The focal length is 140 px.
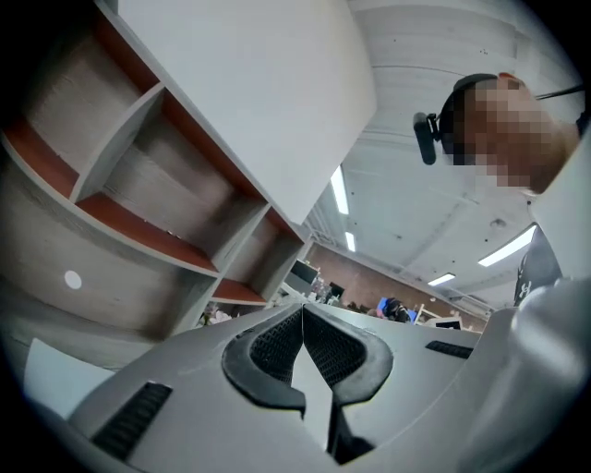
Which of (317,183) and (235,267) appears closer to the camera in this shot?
(235,267)

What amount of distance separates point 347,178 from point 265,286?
2.37 m

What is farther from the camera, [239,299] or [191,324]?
[239,299]

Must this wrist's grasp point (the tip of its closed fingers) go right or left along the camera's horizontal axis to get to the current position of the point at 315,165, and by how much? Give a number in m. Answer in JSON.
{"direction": "right", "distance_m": 0.073}

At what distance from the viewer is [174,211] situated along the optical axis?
10.43 inches

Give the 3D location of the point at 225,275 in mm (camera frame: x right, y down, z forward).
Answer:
(-255, 137, 451)

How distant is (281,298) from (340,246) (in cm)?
298.0

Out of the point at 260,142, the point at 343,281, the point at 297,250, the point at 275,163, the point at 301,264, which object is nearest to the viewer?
the point at 260,142

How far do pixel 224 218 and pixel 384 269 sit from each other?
542.0 cm

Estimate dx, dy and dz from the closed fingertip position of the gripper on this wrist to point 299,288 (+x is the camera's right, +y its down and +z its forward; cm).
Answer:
(2.1, 92.8, 244.5)

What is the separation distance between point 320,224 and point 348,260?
1888mm

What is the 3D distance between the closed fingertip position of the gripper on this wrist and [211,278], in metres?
0.29

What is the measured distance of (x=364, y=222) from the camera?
3174 mm

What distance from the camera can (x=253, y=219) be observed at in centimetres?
32.1

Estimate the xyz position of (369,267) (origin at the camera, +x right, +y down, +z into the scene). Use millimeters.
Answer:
(2589, 1101, 4671)

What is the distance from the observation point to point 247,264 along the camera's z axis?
0.52m

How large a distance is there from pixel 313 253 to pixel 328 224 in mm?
1565

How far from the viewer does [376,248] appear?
3939 mm

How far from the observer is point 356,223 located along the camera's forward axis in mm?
3406

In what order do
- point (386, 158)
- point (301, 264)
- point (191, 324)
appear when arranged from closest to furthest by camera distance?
point (191, 324) < point (386, 158) < point (301, 264)

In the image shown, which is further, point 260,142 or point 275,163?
point 275,163

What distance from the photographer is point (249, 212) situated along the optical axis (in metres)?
0.34

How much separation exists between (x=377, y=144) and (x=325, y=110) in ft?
4.55

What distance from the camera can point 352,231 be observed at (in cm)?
394.3

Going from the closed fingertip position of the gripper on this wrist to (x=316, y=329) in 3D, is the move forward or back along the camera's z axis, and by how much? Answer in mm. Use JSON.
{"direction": "back", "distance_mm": 24}

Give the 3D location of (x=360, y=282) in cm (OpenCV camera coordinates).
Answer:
(226.8, 164.6, 470.4)

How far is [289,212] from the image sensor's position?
60.0cm
